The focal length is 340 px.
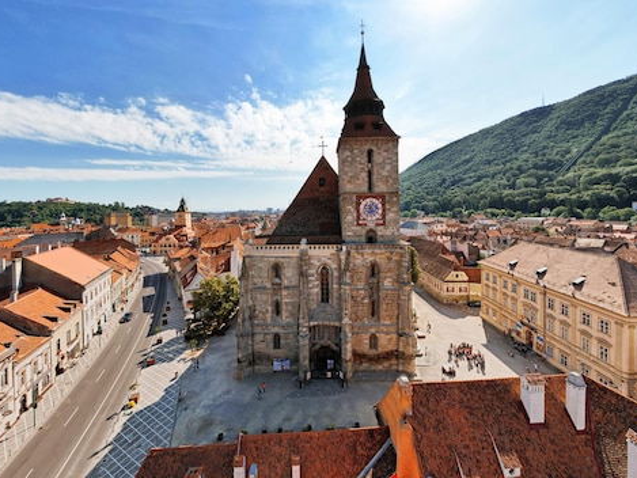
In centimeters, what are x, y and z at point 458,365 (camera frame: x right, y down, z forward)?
(1523, 1379, 3692)

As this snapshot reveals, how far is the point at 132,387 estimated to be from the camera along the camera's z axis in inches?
1312

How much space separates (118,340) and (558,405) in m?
48.6

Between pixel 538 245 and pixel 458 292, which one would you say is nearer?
pixel 538 245

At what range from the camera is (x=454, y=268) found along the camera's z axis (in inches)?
2323

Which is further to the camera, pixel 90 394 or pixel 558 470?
pixel 90 394

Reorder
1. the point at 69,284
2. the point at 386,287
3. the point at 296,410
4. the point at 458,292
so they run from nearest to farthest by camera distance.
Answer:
the point at 296,410, the point at 386,287, the point at 69,284, the point at 458,292

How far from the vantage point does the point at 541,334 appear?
126 ft

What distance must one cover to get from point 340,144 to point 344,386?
24042 mm

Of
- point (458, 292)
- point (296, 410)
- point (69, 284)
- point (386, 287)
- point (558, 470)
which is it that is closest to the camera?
point (558, 470)

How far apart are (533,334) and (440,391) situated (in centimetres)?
3183

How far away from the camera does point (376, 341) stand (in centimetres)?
3508

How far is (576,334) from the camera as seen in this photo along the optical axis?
3379 cm

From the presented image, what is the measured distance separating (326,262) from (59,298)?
106ft

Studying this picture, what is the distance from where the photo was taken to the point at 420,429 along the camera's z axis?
14430mm

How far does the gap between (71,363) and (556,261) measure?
184 ft

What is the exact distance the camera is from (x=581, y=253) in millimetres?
37609

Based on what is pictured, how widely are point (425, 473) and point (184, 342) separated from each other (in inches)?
1471

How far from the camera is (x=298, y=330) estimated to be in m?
34.8

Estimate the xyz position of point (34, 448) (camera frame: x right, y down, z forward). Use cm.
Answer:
(-2112, 1564, 2555)

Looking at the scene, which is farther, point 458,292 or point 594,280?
point 458,292

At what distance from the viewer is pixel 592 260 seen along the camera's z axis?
1404 inches

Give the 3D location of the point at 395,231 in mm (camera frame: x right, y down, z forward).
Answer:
(8109, -775, 35507)
